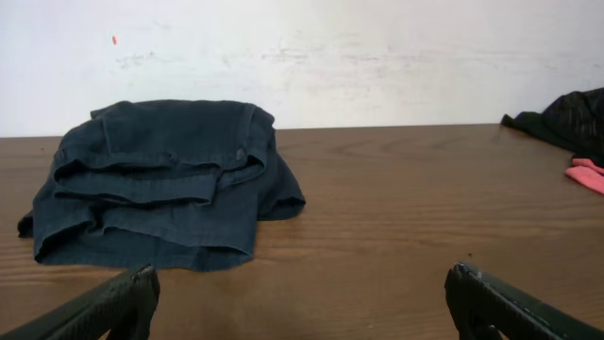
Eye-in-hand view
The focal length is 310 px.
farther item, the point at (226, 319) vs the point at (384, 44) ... the point at (384, 44)
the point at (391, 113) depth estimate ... 646 mm
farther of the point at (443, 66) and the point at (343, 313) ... the point at (443, 66)
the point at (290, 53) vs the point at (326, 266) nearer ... the point at (326, 266)
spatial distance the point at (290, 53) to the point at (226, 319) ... 448 mm
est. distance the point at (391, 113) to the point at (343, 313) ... 469 mm
